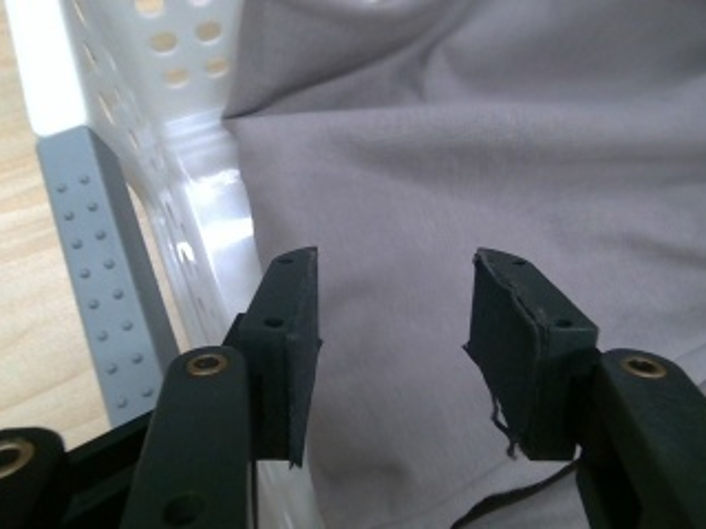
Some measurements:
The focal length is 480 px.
The distance between the camera and the basket wall seen at [164, 100] comes out to 17.4 centimetres.
The distance between the camera and the spot at [177, 210] comes out to 16.7 centimetres.
The distance between the camera and the spot at [107, 109] comes out to 11.2 centimetres.
The distance between the camera and the spot at [62, 98] comes out to 9.6 centimetres.
The distance between the camera and the spot at [3, 62] comes out to 19.1 centimetres.
The distance between the camera and the spot at [69, 294] comes out to 16.5 centimetres.
